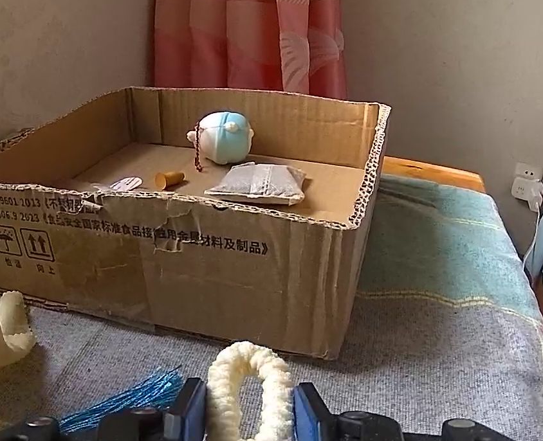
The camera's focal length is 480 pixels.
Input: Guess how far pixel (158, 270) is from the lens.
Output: 22.0 centimetres
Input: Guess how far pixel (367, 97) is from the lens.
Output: 119.9 centimetres
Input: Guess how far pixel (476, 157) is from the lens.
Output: 119.5 centimetres
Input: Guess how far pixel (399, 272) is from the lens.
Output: 30.0 centimetres
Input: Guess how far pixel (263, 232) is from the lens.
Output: 19.7 centimetres
